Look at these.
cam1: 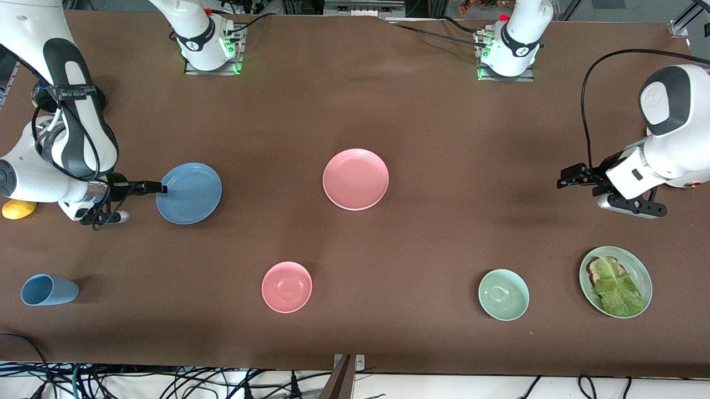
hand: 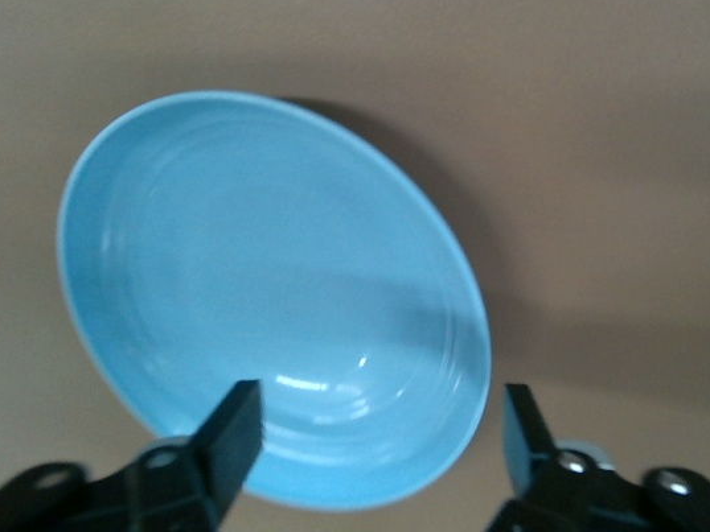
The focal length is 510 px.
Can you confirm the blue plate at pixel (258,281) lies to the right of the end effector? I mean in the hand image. no
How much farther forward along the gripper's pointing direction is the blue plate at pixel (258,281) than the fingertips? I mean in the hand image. approximately 7 centimetres
